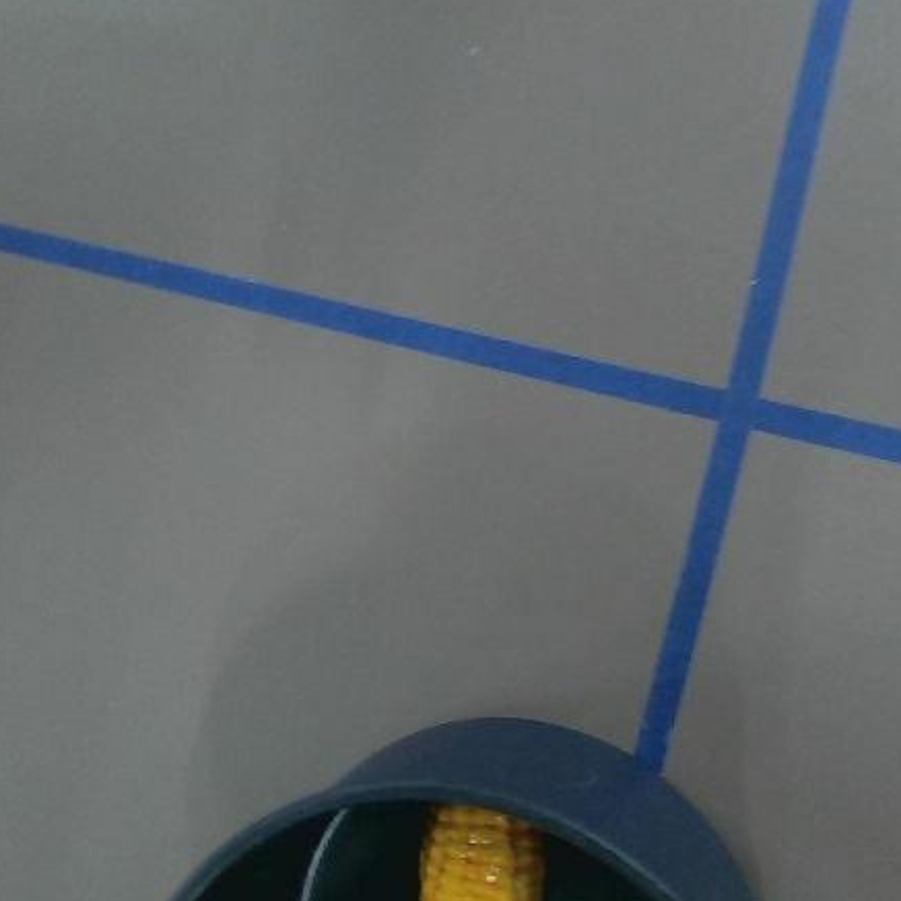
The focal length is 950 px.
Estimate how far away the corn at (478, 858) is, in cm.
28.8
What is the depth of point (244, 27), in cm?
33.6
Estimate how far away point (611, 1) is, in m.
0.31
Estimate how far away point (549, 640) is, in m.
0.30
